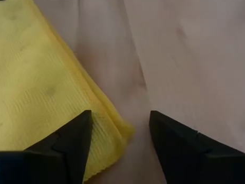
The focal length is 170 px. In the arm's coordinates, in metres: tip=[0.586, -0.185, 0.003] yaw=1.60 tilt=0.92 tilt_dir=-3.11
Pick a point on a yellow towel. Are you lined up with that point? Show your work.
Yellow towel: pixel (7, 84)
Spot straight below the gripper: (124, 120)
Error right in the picture ≈ -0.081 m
Error up in the picture ≈ 0.025 m
Picture right, in the arm's axes = (cos(yaw), sin(yaw)) = (cos(1.60), sin(1.60)) = (-0.029, 1.000)
Picture up, in the arm's axes = (-sin(yaw), cos(yaw)) = (-1.000, -0.029)
Move = error right × picture right + error up × picture up = -0.081 × (-0.029, 1.000) + 0.025 × (-1.000, -0.029) = (-0.023, -0.082) m
Target = tip + move = (0.586, -0.185) + (-0.023, -0.082) = (0.563, -0.267) m
Length of the move = √((-0.023)² + (-0.082)²) = 0.085 m
Lined up (within 0.02 m)? 0.085 ≥ 0.02, so no
